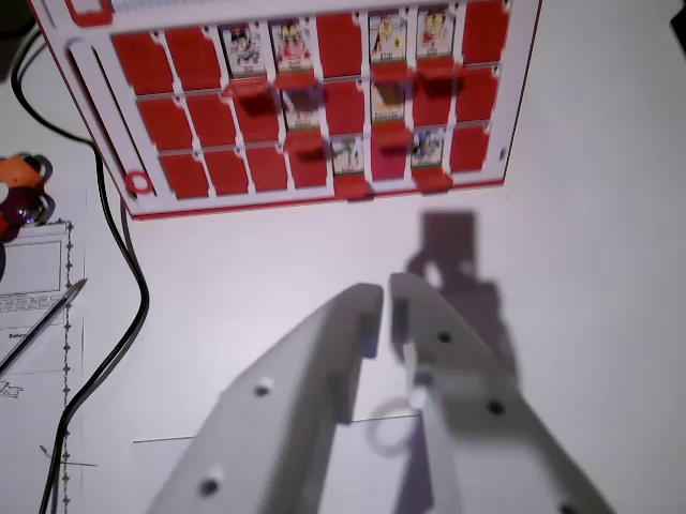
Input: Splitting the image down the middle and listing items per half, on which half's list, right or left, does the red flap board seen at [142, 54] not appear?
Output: right
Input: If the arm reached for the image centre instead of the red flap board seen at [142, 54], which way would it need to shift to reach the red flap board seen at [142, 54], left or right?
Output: left
